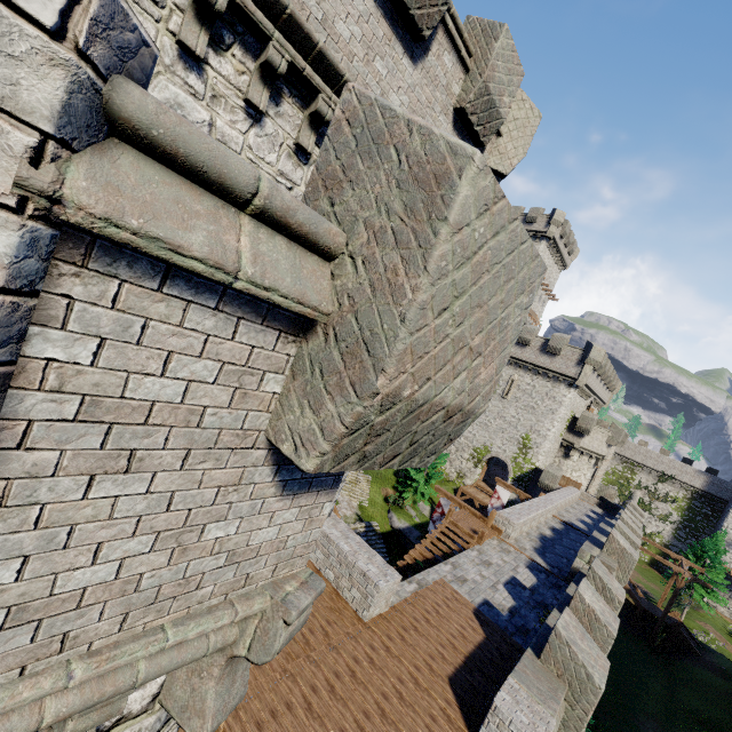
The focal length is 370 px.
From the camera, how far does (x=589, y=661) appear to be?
8.26m

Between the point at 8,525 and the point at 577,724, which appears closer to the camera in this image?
the point at 8,525

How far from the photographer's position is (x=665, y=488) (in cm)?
5606

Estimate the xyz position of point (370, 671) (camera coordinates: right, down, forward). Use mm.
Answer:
(85, 6469, 7738)

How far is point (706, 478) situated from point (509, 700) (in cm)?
6618

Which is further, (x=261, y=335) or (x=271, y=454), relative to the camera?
(x=271, y=454)

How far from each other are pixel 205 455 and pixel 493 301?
1.88 meters

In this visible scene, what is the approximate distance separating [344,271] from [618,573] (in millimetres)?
19934

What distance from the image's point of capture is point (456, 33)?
297 inches

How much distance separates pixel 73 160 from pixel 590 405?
167 feet

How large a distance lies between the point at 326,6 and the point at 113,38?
622 cm

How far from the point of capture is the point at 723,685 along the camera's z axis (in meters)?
28.4

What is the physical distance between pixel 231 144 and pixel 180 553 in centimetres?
578

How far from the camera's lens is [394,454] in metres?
2.40

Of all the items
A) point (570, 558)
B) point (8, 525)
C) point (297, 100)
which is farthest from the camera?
point (570, 558)

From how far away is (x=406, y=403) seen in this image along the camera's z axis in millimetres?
1998

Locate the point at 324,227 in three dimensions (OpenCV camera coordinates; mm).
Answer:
(-222, -739, 1945)

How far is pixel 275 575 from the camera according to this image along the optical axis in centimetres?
280

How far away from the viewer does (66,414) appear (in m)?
1.43

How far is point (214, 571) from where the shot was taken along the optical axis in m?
2.31

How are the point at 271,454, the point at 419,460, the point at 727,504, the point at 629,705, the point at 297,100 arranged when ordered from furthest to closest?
1. the point at 727,504
2. the point at 629,705
3. the point at 297,100
4. the point at 419,460
5. the point at 271,454

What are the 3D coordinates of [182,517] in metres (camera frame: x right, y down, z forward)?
(-1.00, 0.83, 1.99)

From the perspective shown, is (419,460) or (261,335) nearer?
(261,335)
